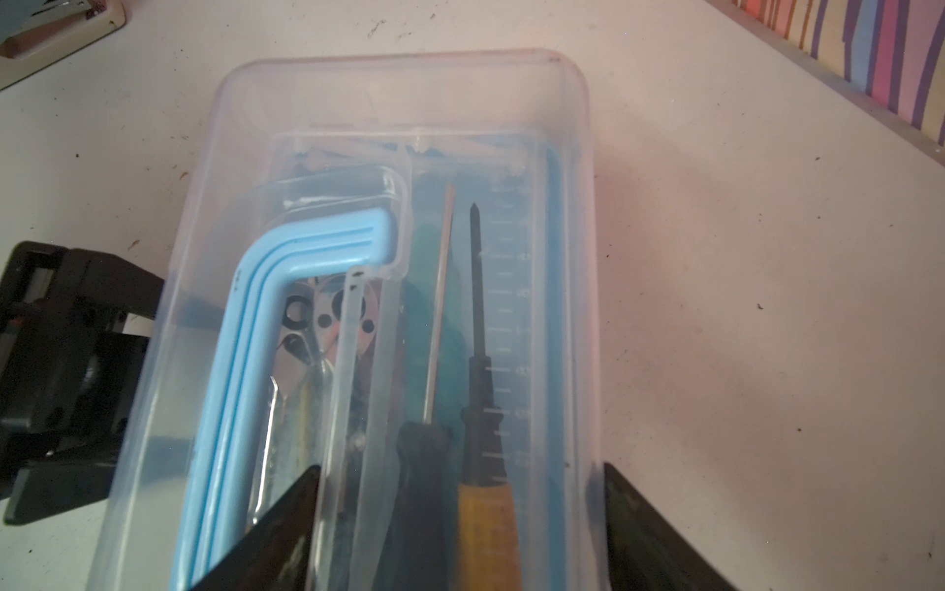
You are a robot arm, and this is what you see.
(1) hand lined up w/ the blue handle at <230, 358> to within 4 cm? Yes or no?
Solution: No.
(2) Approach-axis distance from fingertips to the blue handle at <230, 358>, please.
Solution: 20 mm.
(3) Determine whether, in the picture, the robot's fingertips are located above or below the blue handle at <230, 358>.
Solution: Below.
